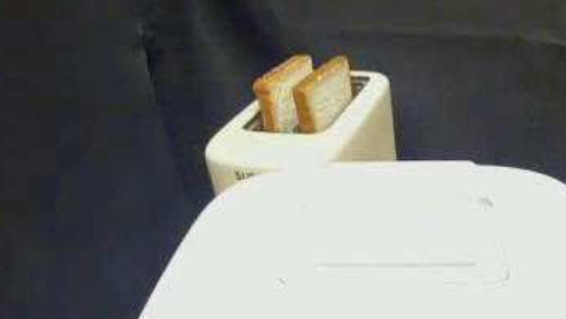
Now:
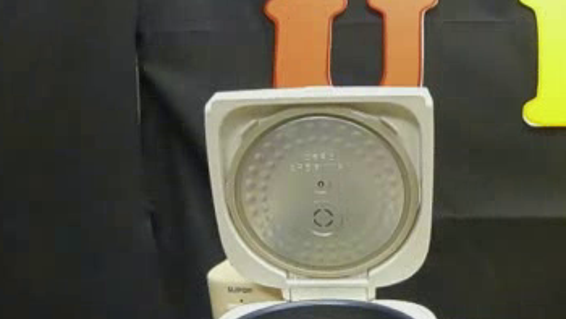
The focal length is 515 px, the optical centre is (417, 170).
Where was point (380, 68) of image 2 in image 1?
out of view
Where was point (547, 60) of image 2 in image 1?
out of view
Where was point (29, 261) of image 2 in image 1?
out of view
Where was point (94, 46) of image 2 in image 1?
out of view
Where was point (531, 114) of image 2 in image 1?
out of view
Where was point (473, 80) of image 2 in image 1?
out of view
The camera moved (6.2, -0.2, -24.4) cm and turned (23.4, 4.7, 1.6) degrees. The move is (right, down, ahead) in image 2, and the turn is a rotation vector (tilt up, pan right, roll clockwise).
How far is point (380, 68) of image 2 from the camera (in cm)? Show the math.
Match in image 1: out of view, so can't triangulate
Estimated depth ≈ 88.2 cm
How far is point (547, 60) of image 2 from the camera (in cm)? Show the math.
Match in image 1: out of view, so can't triangulate
Estimated depth ≈ 85.1 cm
